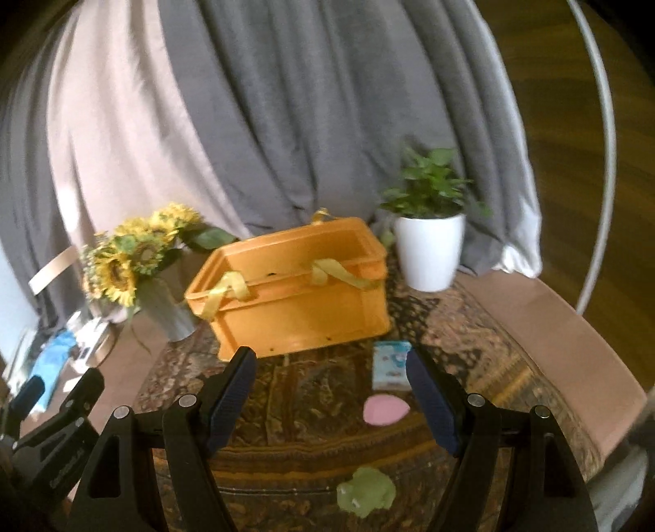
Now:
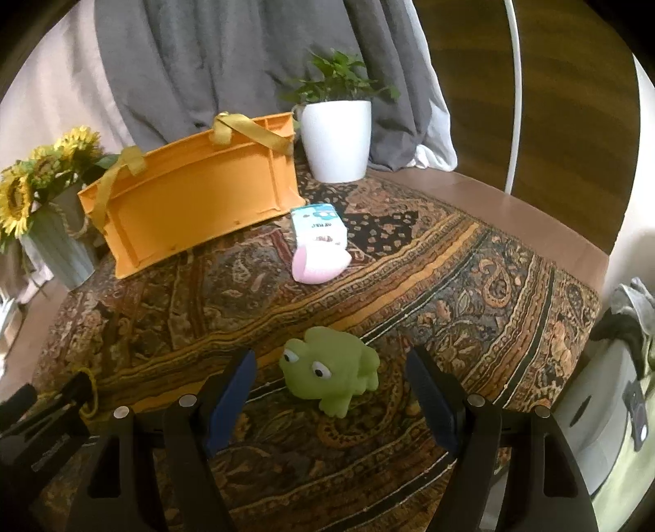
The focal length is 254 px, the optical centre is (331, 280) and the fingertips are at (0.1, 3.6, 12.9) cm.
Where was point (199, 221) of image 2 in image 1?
[296, 334]
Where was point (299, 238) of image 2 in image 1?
[375, 383]
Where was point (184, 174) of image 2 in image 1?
[284, 301]
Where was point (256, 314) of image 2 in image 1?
[331, 437]
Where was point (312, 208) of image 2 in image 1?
[391, 347]
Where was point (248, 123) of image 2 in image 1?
[343, 272]
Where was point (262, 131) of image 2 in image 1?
[355, 278]
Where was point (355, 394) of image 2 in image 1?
[375, 508]
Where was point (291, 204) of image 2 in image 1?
[377, 329]
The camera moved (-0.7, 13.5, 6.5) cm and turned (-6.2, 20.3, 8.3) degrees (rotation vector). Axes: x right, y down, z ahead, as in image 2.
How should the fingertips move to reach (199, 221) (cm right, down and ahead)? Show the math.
Same point in image 1: (296, 334)
Lens distortion: too large to triangulate
Depth ≈ 28.9 cm
Right of the camera ≈ -16.9 cm
Down from the camera ≈ -7.7 cm
From the fingertips = (right, down, depth) - fingertips = (-16.9, -7.7, 28.9) - (0.1, 3.6, 12.9) = (-17.0, -11.3, 16.0) cm
Between the fingers? no
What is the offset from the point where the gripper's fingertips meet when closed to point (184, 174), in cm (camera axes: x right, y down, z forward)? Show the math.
Same point in image 1: (284, 301)
Lens distortion: too large to triangulate
Depth ≈ 24.1 cm
Right of the camera ≈ -17.2 cm
Down from the camera ≈ -12.5 cm
From the fingertips = (right, down, depth) - fingertips = (-17.2, -12.5, 24.1) - (0.1, 3.6, 12.9) = (-17.3, -16.1, 11.2) cm
Between the fingers? no
